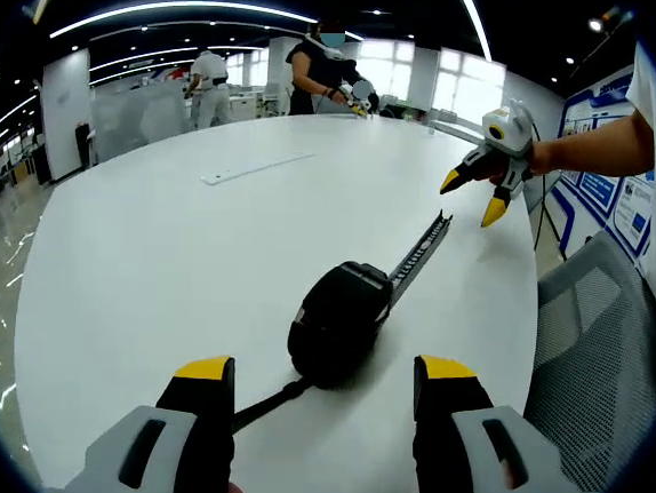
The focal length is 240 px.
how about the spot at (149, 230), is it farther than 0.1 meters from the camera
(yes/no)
Yes.

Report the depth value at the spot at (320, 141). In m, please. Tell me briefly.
The range from the camera to the spot at (320, 141) is 0.760 meters.

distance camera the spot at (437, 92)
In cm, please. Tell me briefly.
Relative to the camera, the spot at (437, 92) sits at a depth of 439.2 centimeters.

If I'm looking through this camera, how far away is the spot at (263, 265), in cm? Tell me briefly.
The z-distance from the camera to the spot at (263, 265) is 26.9 centimeters.

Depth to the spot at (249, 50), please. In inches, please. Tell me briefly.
The estimated depth of the spot at (249, 50) from the camera is 185.3 inches.

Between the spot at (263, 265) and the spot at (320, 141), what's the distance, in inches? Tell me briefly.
Measured point to point, the spot at (263, 265) and the spot at (320, 141) are 24.4 inches apart.

